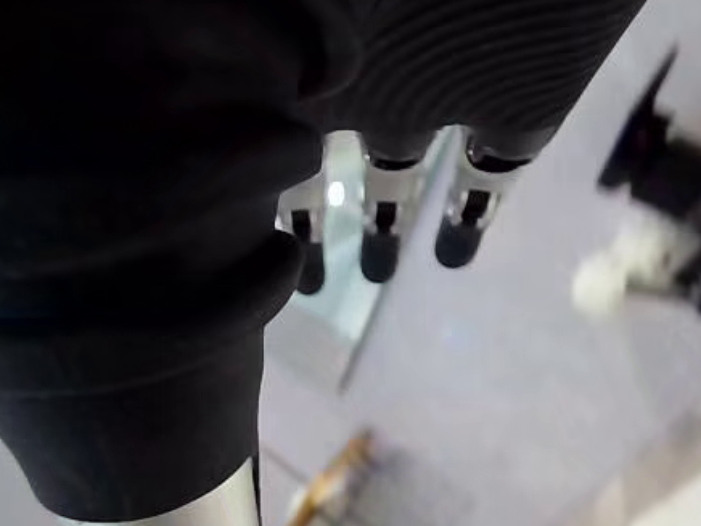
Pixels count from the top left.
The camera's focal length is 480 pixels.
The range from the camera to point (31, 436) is 7 cm.
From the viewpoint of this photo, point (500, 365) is 51 cm away.
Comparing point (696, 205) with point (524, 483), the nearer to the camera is point (696, 205).
